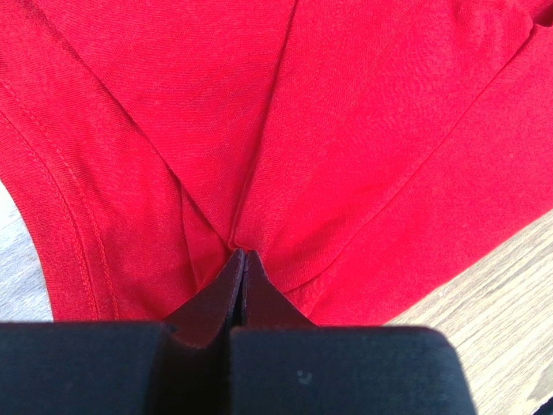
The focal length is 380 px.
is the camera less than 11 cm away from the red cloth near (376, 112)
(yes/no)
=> no
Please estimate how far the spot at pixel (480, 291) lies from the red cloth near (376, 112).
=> 13.1 cm
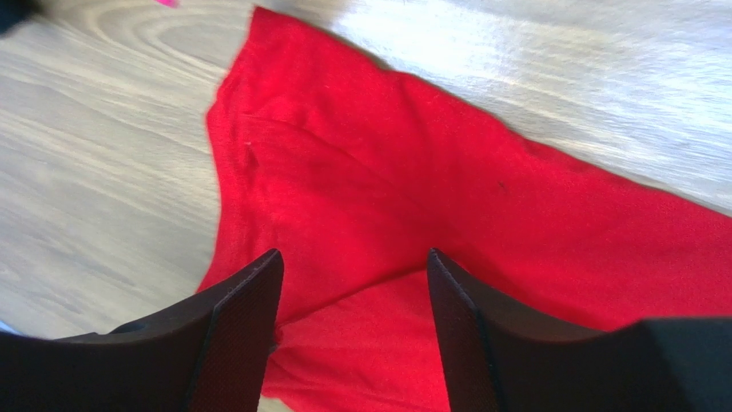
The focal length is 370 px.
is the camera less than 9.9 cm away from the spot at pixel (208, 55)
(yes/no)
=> no
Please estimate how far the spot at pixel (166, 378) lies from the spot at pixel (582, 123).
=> 17.2 cm
